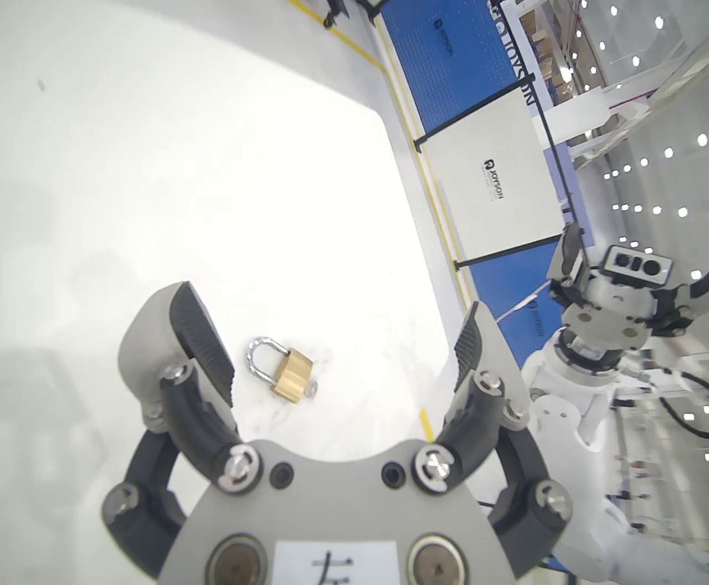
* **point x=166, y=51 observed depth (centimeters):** 22
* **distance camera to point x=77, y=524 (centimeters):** 14
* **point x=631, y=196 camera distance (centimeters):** 356
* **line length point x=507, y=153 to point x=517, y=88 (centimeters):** 52
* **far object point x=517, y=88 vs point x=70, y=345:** point x=517, y=88
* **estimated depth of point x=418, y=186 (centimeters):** 267
